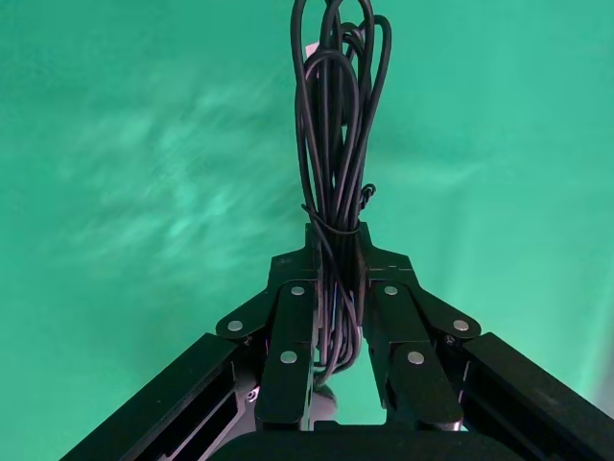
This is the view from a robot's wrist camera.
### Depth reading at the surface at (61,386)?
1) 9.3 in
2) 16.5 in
1)

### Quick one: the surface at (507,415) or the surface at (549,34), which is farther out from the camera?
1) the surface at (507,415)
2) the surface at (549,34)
2)

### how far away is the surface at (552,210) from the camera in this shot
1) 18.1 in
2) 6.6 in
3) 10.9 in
3)

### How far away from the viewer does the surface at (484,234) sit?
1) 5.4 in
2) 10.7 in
2)

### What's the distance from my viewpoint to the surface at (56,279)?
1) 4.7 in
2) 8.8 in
2)

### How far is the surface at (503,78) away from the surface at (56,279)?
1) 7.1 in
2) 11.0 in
2)

